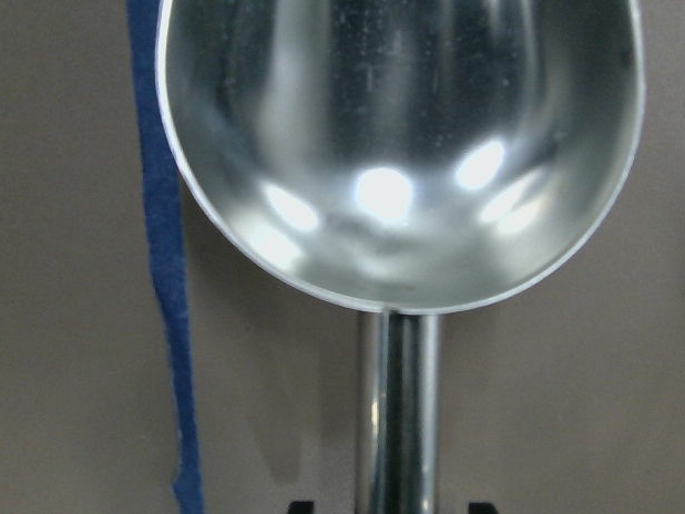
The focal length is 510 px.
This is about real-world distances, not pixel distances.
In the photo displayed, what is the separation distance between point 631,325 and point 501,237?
0.071 m

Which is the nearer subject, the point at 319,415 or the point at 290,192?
the point at 290,192

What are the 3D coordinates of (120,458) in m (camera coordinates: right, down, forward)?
(-0.067, 0.061, 0.157)

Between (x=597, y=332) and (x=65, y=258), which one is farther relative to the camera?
(x=597, y=332)

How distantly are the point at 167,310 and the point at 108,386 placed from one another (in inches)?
1.15

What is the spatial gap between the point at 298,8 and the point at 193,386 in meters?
0.110

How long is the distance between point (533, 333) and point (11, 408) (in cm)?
15.9

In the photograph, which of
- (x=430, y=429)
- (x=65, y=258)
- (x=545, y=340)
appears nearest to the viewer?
(x=430, y=429)

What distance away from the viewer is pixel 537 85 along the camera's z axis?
0.437 feet

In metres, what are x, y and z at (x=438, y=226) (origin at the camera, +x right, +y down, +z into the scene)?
(0.025, -0.008, 0.133)

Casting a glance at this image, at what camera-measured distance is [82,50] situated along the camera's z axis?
13.2cm

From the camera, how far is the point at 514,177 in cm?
13.3

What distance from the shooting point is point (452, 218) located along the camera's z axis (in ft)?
0.437

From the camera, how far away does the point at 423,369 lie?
115 mm

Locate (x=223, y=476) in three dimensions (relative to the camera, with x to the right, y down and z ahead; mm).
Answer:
(-37, 69, 162)

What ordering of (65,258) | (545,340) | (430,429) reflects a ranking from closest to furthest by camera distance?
1. (430,429)
2. (65,258)
3. (545,340)

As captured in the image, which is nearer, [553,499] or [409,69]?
[409,69]

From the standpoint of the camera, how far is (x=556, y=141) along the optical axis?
13.2 cm

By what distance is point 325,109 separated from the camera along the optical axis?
0.438 feet

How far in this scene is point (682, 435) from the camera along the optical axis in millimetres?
178

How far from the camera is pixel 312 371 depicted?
0.157m

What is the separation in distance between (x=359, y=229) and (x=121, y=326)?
7.5 centimetres

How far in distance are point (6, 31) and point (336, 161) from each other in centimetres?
8.9
